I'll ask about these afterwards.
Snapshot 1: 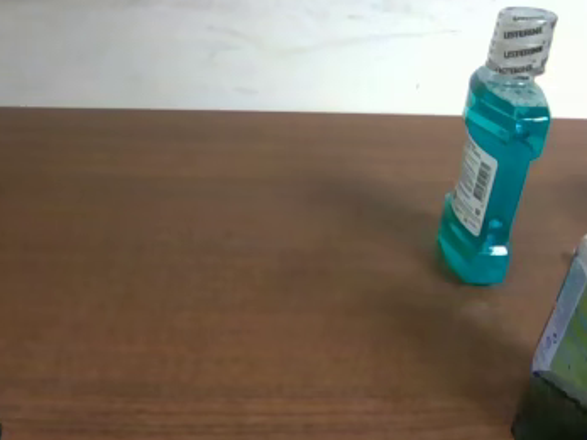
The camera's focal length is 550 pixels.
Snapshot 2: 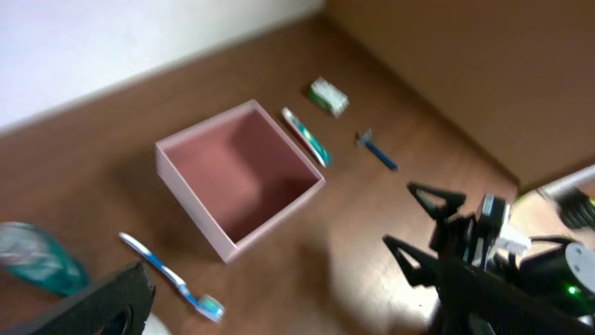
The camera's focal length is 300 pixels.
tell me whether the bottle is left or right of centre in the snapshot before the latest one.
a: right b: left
a
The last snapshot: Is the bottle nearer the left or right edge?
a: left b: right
a
